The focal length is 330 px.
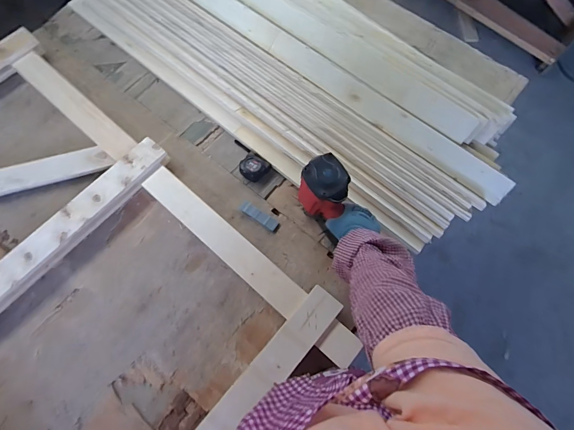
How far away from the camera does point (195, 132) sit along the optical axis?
0.896 meters

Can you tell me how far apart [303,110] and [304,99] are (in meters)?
0.033

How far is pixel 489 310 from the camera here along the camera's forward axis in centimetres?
135.8

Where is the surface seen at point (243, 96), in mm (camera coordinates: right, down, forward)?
(-121, -327, 902)

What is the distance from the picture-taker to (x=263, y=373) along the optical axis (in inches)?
25.79

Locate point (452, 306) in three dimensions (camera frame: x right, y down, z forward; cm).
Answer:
(72.6, 40.3, 143.4)

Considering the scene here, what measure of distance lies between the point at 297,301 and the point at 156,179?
446 millimetres

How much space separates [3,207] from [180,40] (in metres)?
0.634

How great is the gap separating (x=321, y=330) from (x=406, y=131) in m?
0.541

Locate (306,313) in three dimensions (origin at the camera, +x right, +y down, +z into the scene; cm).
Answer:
(4.1, 20.6, 68.5)

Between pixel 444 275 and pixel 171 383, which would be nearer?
pixel 171 383

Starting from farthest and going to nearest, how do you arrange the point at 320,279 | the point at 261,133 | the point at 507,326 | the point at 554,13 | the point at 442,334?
the point at 554,13, the point at 507,326, the point at 261,133, the point at 320,279, the point at 442,334

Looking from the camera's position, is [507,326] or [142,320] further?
[507,326]

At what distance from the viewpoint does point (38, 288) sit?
0.752 m

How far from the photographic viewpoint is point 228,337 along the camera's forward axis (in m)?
0.729

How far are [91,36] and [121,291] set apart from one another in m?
0.788

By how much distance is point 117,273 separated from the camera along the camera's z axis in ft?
2.502

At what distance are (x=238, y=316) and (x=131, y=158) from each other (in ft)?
1.503

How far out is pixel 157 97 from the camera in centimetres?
92.8

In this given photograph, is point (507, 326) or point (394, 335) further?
point (507, 326)

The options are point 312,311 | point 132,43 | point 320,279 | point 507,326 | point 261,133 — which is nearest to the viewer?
point 312,311

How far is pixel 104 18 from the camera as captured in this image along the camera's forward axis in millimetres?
989

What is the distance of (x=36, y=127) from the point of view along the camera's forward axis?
2.997ft
